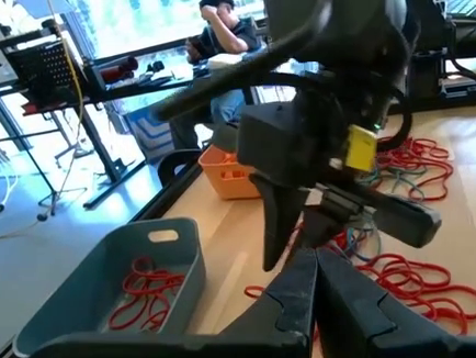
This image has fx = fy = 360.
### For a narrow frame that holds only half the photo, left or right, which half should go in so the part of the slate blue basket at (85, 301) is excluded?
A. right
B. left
A.

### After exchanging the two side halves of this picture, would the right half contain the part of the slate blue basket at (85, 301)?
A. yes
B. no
A.

